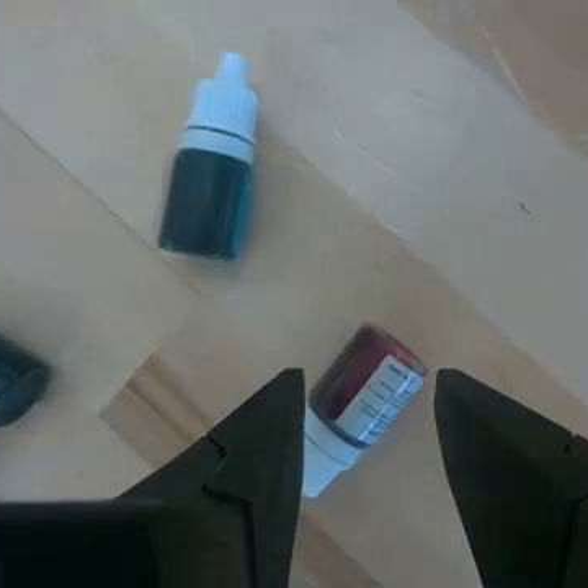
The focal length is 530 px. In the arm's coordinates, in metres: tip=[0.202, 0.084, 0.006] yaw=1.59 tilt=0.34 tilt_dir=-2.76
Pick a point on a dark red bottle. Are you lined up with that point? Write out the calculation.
Dark red bottle: pixel (366, 389)
Spot straight below the gripper: (372, 381)
Offset right in the picture ~ -0.001 m
Offset up in the picture ~ -0.002 m
Picture right, in the arm's axes = (cos(yaw), sin(yaw)) = (cos(1.59), sin(1.59)) = (-0.019, 1.000)
Picture up, in the arm's axes = (-sin(yaw), cos(yaw)) = (-1.000, -0.019)
Move = offset right * picture right + offset up * picture up = -0.001 * (-0.019, 1.000) + (-0.002) * (-1.000, -0.019) = (0.002, -0.001) m
Target = tip + move = (0.202, 0.084) + (0.002, -0.001) = (0.204, 0.083) m
Distance to move = sqrt(0.002**2 + (-0.001)**2) = 0.002 m
Lined up (within 0.02 m)? 0.002 < 0.02, so yes
